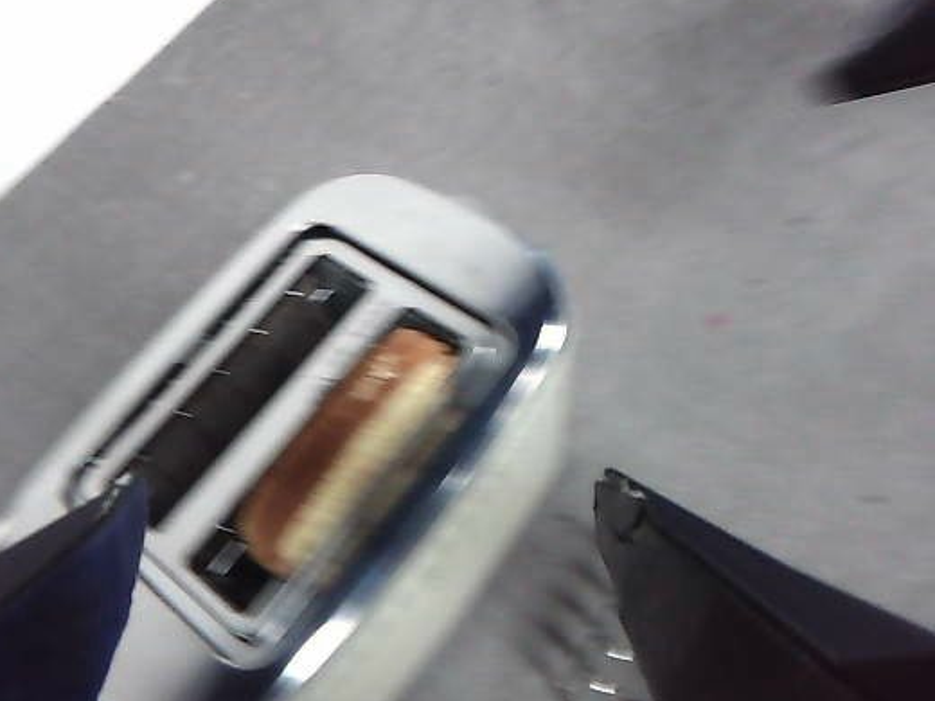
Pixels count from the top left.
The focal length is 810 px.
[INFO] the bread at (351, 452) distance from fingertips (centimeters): 15.2
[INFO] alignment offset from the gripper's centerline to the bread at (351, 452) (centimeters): left 0.7, down 6.6
